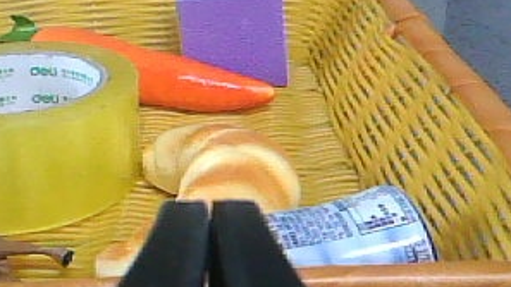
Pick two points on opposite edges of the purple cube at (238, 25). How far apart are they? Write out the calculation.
Physical size ≈ 5.8 cm
Endpoints: (180, 30), (285, 21)
Size in pixels = √((285 - 180)² + (30 - 21)²) = 105 px
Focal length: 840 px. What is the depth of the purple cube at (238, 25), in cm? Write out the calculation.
Depth = focal length · physical size / size in pixels = 840 · 5.8 / 105 = 46.4 cm
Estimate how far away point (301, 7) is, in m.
0.55
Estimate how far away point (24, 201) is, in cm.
34.2
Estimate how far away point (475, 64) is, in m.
0.54
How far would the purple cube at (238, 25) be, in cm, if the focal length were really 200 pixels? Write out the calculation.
Depth = focal length · physical size / size in pixels = 200 · 5.8 / 105 = 11.0 cm
